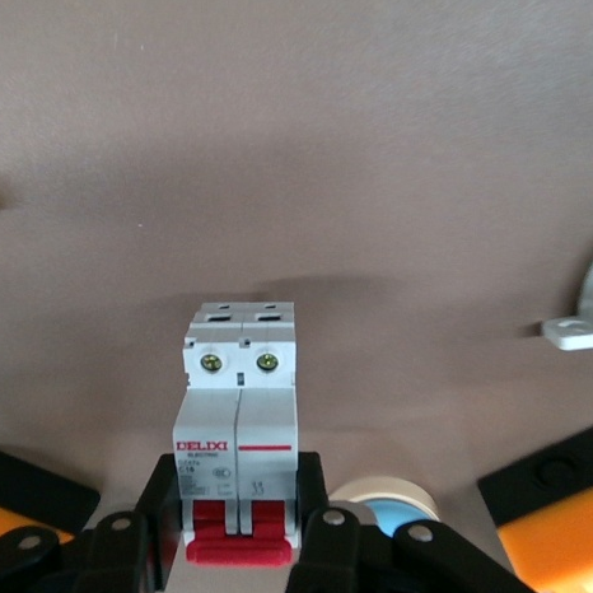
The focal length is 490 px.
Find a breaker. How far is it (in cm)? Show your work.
Location: (236, 425)
Opposite edges: (173, 435), (297, 433)
Size in the image = sqrt((297 - 173)**2 + (435 - 433)**2) = 124 px
Physical size ~ 3.5 cm
Depth = focal length * physical size / size in the image = 490 * 3.5 / 124 = 13.8 cm
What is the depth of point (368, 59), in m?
0.182
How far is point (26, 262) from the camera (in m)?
0.221
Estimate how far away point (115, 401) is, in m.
0.243
